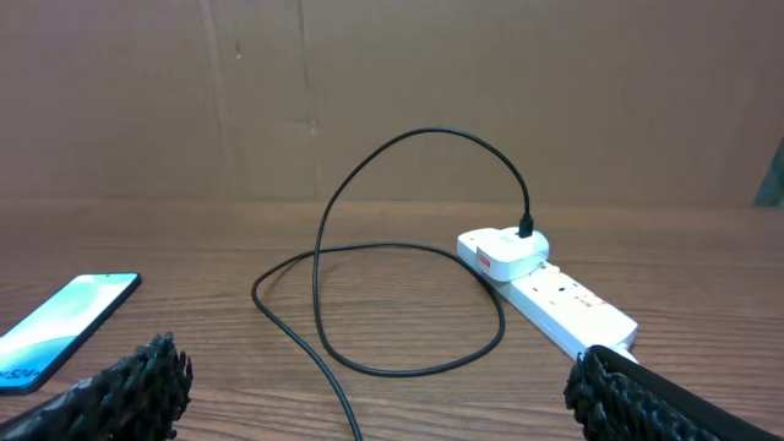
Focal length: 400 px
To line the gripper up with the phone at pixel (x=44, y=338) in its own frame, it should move 314 mm to the left and 176 mm down.
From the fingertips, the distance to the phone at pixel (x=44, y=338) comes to 414 mm.
